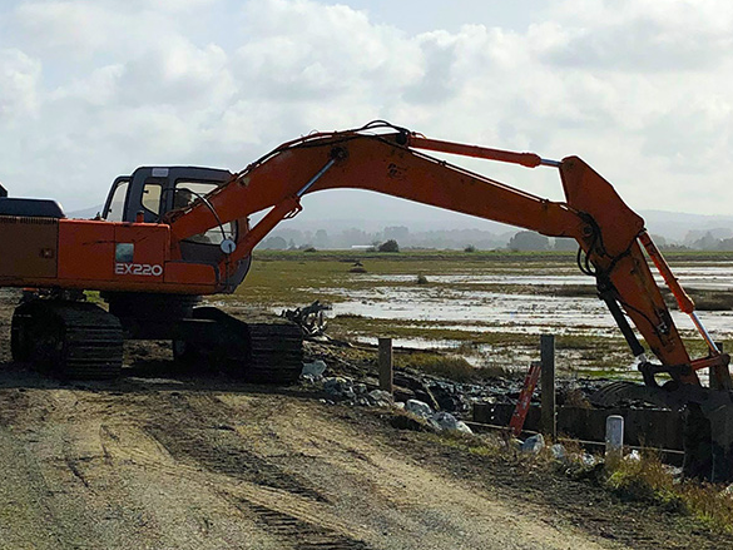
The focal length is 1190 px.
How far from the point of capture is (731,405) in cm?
1499

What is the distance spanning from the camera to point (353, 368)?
23.9 metres

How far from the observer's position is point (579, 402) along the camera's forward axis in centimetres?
2133

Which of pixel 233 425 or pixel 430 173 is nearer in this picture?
pixel 233 425

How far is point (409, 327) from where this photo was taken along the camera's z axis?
43.0 meters

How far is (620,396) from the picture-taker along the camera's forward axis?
15.5 meters

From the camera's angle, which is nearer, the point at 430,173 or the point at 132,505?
the point at 132,505

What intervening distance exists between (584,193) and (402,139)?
2.49m

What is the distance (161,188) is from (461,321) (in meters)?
30.7

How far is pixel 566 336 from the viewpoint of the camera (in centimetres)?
3985

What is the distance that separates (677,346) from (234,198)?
20.4 ft

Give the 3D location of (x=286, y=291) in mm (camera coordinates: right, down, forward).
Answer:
(-4522, 914, 67423)

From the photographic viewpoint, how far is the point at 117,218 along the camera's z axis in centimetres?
1808

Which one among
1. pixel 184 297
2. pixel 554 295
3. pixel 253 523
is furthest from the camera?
pixel 554 295

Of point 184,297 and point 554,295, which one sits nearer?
point 184,297

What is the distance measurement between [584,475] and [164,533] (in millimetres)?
4448

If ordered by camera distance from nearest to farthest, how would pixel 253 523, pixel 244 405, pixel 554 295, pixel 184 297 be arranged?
pixel 253 523
pixel 244 405
pixel 184 297
pixel 554 295

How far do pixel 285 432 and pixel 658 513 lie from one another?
430 cm

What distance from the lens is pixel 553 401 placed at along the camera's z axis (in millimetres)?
16564

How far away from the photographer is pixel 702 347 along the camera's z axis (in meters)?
36.7

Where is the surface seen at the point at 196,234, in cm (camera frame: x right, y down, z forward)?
(-237, -56, 1665)

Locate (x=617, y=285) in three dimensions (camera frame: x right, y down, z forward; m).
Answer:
(3.30, 0.13, 15.68)

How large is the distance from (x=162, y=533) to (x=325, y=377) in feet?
38.6
